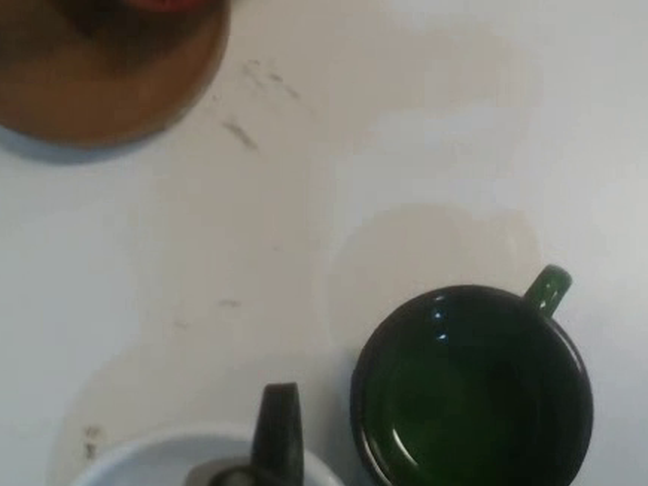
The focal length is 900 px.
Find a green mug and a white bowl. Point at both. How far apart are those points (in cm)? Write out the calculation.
Green mug: pixel (472, 407), depth ~ 40.5 cm
White bowl: pixel (152, 465), depth ~ 38.5 cm
Offset across the image ~ 14.1 cm
Depth offset = 40.5 - 38.5 = 2.0 cm
Distance = sqrt(offset across the image**2 + depth offset**2) = sqrt(14.1**2 + 2.0**2) = 14.2 cm
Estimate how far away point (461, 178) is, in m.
0.453
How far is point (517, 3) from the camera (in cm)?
46.9
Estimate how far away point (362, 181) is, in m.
0.456
